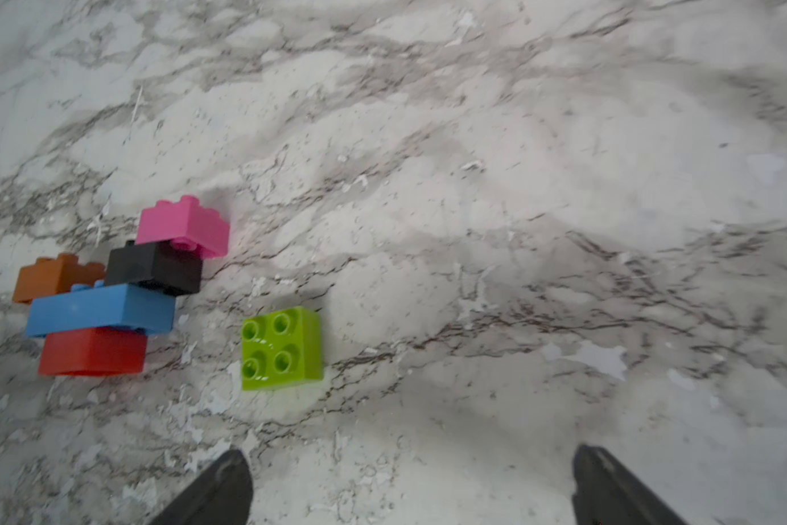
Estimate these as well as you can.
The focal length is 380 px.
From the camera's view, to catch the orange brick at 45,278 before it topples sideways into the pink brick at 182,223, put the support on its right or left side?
right
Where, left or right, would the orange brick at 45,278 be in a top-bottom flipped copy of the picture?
left
